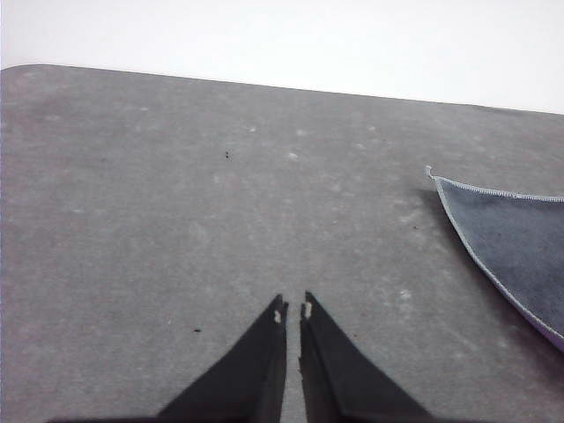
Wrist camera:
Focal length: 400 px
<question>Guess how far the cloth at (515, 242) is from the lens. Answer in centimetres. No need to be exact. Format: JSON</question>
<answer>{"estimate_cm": 38}</answer>
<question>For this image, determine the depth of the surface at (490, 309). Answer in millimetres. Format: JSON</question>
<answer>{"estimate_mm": 298}</answer>
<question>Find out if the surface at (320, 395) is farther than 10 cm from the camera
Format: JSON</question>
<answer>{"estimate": false}</answer>
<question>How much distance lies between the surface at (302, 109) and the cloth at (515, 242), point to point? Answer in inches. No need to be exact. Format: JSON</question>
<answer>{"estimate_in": 14}</answer>
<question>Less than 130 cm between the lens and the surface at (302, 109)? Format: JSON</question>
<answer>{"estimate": true}</answer>
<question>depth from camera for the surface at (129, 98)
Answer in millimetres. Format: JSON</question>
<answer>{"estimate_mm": 568}</answer>
